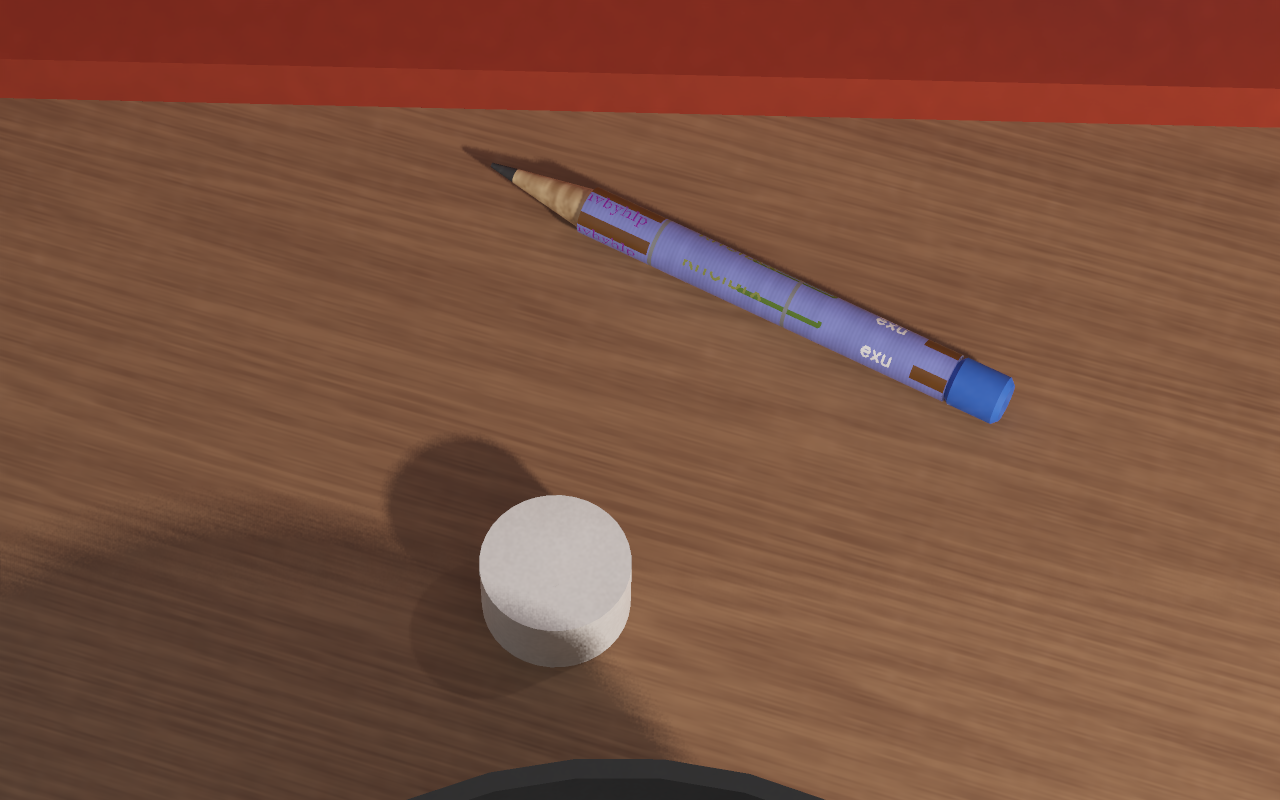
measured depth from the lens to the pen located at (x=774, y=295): 500 millimeters
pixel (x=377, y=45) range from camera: 522 millimeters
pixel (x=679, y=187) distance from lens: 521 millimeters
